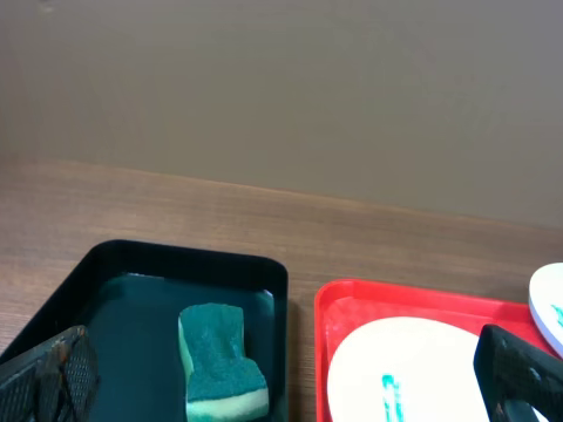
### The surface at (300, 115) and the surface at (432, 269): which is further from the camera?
the surface at (300, 115)

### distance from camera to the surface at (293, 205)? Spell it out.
fifty-eight centimetres

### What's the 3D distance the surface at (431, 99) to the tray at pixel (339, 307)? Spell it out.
thirty-five centimetres

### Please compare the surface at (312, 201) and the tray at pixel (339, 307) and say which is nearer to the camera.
the tray at pixel (339, 307)

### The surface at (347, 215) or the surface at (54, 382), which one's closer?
the surface at (54, 382)

